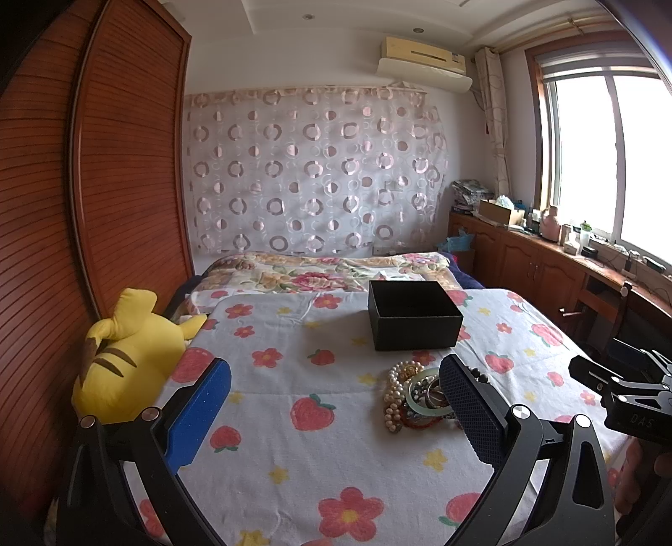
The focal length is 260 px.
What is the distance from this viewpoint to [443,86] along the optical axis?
5.503ft

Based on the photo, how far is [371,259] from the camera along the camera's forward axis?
5.065 ft

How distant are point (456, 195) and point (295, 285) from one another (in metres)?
1.808

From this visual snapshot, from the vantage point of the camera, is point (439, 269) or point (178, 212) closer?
point (178, 212)

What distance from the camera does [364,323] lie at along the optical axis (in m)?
0.430

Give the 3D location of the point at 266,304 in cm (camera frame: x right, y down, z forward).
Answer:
(-13.3, 3.6, 48.7)

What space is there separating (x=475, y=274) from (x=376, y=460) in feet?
6.692

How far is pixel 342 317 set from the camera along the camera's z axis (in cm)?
44.5

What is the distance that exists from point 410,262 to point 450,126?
152.1 cm

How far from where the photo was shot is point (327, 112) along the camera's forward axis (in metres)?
1.768

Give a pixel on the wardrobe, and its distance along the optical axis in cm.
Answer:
(125,189), 63.7 cm

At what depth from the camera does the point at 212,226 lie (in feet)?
6.678

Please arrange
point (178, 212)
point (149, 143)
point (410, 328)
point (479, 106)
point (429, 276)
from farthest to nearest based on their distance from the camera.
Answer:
point (479, 106) > point (429, 276) > point (178, 212) > point (149, 143) > point (410, 328)

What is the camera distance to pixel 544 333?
369 mm

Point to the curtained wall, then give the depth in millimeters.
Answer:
[315,167], 1959 millimeters

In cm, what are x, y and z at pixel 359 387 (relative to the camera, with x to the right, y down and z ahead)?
(2.9, 12.3, 29.7)

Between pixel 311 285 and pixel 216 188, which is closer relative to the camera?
pixel 311 285

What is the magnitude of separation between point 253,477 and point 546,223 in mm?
1975

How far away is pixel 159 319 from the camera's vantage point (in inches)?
22.72

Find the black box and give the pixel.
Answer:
[414, 315]
